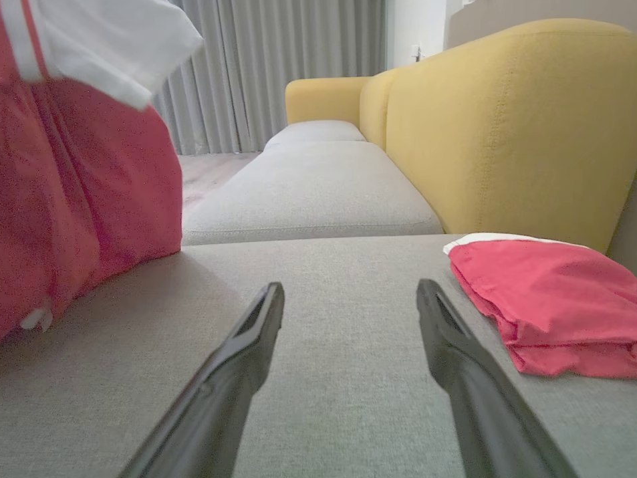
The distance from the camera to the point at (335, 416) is 8 in.
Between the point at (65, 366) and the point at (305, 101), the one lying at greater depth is the point at (305, 101).
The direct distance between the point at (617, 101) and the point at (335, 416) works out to 26 in.
